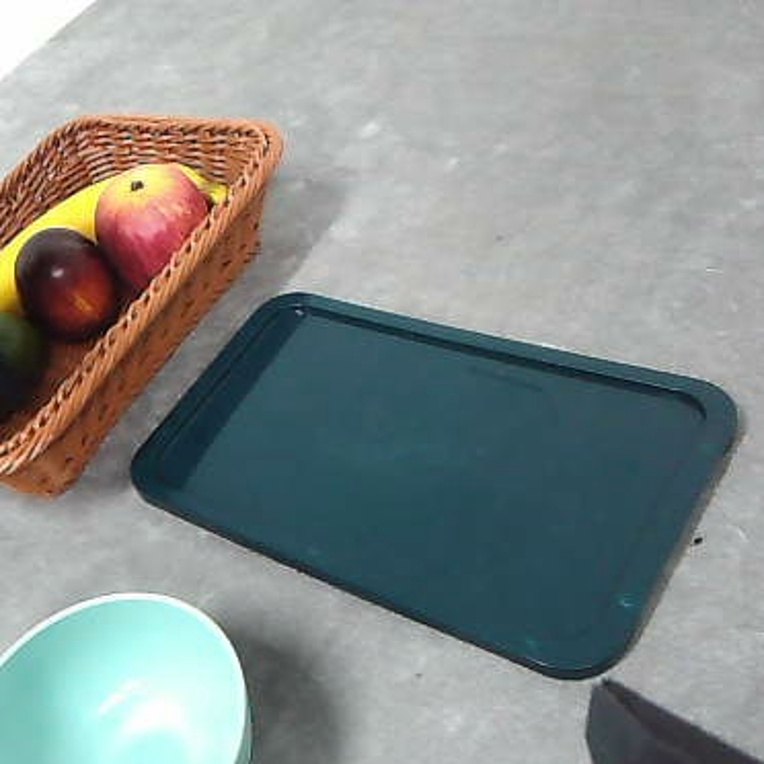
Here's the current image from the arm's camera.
Depth estimate for the red-orange fruit, please.
A: 153 millimeters B: 993 millimeters C: 286 millimeters D: 533 millimeters
=> D
Depth estimate for the dark teal tray, please.
A: 295 millimeters B: 197 millimeters C: 659 millimeters D: 441 millimeters
=> D
How far should the jaws open to grab the red-orange fruit?
A: 67 millimeters B: 35 millimeters
=> A
Give an estimate of the distance between the dark teal tray near [446, 475] and the red-orange fruit near [150, 212].
A: 154 millimeters B: 352 millimeters C: 233 millimeters
=> C
